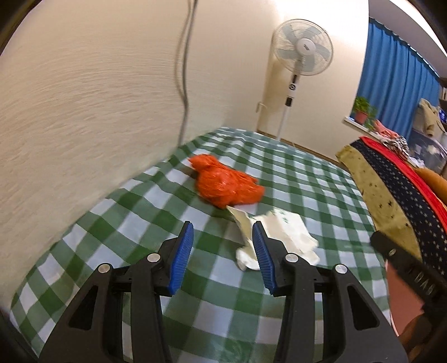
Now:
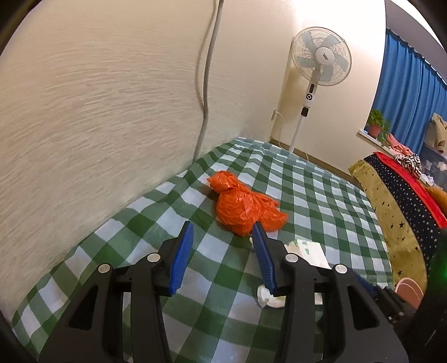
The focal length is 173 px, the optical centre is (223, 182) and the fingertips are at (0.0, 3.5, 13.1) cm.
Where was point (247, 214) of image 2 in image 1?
[224, 186]
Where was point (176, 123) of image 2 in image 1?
[159, 113]
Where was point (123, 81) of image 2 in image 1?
[111, 78]
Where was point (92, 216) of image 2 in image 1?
[88, 196]
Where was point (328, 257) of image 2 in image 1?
[308, 227]
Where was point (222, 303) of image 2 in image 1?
[203, 266]
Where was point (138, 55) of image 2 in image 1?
[123, 56]
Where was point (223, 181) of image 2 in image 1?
[202, 160]
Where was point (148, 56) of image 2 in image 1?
[130, 56]
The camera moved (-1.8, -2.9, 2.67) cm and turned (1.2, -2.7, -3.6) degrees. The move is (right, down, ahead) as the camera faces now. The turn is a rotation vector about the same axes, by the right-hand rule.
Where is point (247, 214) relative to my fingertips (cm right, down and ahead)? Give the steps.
Match in image 1: (224, 186)
Lens distortion: small
With the camera's turn undone = (224, 186) rotated by (-1.2, 2.7, 3.6) degrees = (232, 190)
Shift in y = 190 - 214 = -24 px
Pixels from centre = 190 - 182 = 8 px
Depth = (focal length * move down - pixels from centre * move ahead) / shift = (173 * (-2.9) - 8 * 2.67) / (-24) = (-501.7 - 21.36) / (-24) = -523.06 / (-24) = 21.8 cm
Right of the camera = (x - centre x) * depth / focal length = (247 - 223) * 21.8 / 173 = 3.0 cm
Down from the camera = (y - centre y) * depth / focal length = (214 - 182) * 21.8 / 173 = 4.0 cm
From the fingertips = (right, down, depth) - fingertips = (3.0, 4.0, 21.8) - (0.0, 3.5, 13.1) = (3.0, 0.5, 8.7) cm
Would closing now pinch that exact spot? no
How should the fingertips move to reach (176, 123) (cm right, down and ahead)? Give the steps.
Match in image 1: (159, 113)
Lens distortion: too large to triangulate
Depth ~ 24.2 cm
Right of the camera ~ -7.1 cm
Down from the camera ~ -8.9 cm
From the fingertips = (right, down, depth) - fingertips = (-7.1, -8.9, 24.2) - (0.0, 3.5, 13.1) = (-7.1, -12.4, 11.1) cm
Would closing now pinch that exact spot? no
